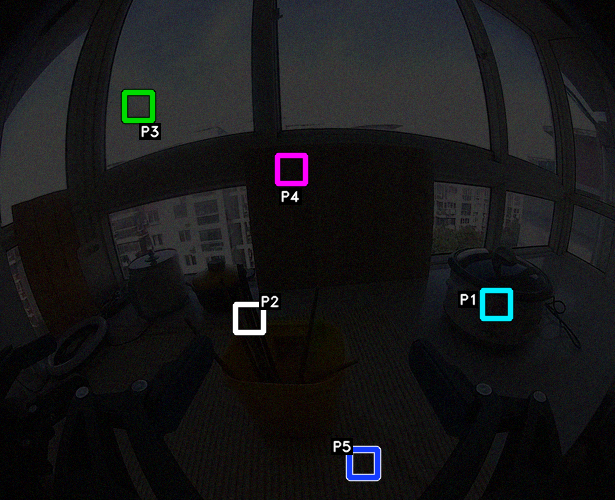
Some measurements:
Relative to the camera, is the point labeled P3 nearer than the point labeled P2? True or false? false
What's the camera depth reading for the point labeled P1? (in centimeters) Estimated at 33.4 cm.
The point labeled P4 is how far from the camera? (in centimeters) It's about 59.3 cm away.
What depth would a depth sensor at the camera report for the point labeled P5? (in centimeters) 22.4 cm.
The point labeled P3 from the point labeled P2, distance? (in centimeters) About 82.3 cm.
